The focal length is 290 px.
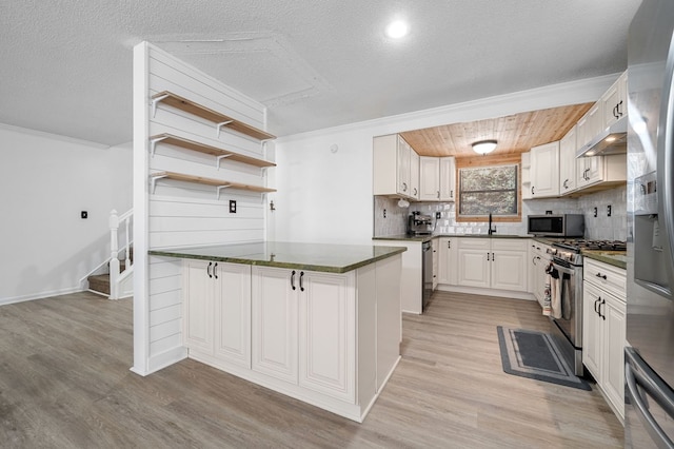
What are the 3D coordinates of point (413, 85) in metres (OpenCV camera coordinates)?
(0.77, -1.39, 2.88)

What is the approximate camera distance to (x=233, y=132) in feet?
9.59

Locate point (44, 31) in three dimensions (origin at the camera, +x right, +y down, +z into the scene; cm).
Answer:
(-212, -140, 208)

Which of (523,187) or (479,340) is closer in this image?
(479,340)

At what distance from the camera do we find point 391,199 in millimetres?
4484

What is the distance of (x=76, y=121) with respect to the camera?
391 cm

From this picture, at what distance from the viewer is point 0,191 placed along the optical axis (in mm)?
3932

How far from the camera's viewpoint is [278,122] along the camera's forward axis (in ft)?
12.9

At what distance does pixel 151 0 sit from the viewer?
1.81 metres

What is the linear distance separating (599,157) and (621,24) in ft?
3.60

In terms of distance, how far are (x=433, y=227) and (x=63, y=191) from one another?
6.12 meters

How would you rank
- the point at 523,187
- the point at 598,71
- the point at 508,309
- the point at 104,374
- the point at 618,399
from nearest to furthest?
the point at 618,399 → the point at 104,374 → the point at 598,71 → the point at 508,309 → the point at 523,187

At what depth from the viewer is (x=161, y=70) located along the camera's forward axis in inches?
91.0

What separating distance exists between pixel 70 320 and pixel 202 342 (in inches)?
87.5

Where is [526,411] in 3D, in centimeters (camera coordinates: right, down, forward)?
(114, 112, 173)

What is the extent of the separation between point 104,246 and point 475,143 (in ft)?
20.6

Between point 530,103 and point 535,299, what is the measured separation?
2.69m

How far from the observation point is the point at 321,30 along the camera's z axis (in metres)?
2.08

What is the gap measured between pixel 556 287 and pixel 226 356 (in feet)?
8.83

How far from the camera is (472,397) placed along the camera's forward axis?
1860mm

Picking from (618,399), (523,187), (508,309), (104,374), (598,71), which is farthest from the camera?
(523,187)

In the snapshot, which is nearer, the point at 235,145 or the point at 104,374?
the point at 104,374

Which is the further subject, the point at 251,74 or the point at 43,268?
the point at 43,268
